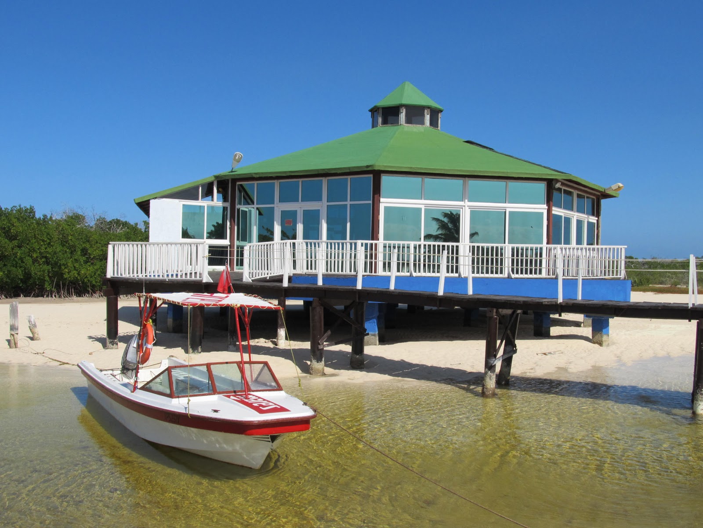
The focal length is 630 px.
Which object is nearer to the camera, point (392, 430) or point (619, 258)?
point (392, 430)

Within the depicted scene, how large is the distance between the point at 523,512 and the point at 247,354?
9.39 meters

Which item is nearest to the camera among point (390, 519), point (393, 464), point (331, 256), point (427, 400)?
point (390, 519)

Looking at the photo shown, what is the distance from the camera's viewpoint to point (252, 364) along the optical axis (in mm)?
9852

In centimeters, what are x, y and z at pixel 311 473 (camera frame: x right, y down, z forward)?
(-57, 297, 891)

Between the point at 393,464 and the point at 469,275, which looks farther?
the point at 469,275

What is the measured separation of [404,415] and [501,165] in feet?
31.2

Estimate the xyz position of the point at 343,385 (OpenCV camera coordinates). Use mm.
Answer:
(-183, 2722, 14102)

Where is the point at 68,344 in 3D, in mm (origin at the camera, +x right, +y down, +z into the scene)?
(-8735, 2491, 19375)

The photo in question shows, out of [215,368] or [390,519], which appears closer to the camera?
[390,519]

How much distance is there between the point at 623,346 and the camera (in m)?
19.0

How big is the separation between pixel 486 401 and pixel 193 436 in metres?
6.31

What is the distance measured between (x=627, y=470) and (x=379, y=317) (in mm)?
9996

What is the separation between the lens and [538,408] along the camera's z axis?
40.6ft

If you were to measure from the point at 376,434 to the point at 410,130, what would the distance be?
14702 mm

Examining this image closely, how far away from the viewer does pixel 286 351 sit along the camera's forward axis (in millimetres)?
17500

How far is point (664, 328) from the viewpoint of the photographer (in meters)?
23.0

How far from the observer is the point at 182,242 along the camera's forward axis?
1722 cm

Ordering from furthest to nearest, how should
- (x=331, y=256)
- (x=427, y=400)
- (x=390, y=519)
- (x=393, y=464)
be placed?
(x=331, y=256) → (x=427, y=400) → (x=393, y=464) → (x=390, y=519)

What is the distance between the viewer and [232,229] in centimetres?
2027

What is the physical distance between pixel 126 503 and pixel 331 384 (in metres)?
6.62

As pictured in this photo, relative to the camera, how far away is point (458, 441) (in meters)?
10.3

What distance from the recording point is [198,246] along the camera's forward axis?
1688 cm
